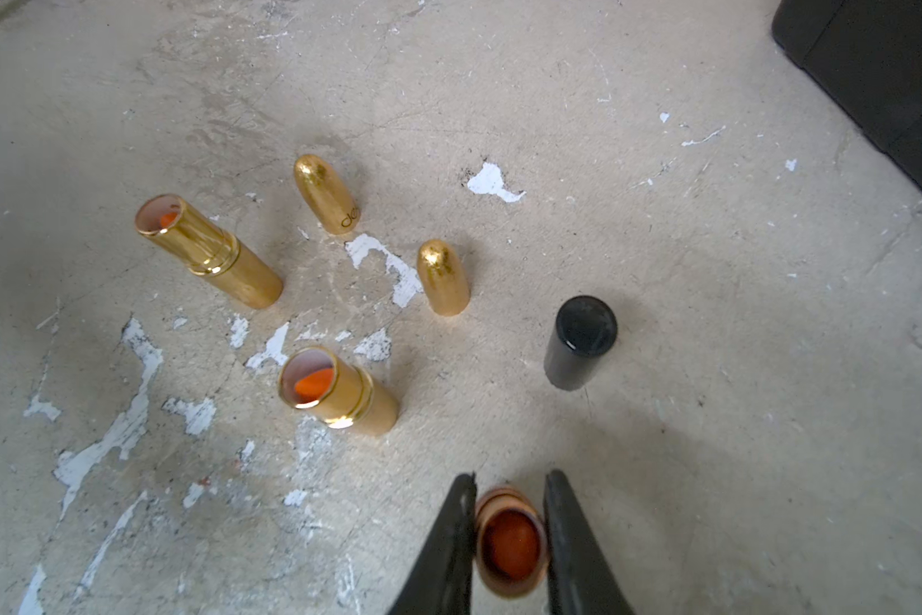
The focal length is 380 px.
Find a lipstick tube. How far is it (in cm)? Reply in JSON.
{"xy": [215, 257], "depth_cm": 14.2}
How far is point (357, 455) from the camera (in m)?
0.148
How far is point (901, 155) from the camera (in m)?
0.199
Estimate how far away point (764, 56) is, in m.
0.246
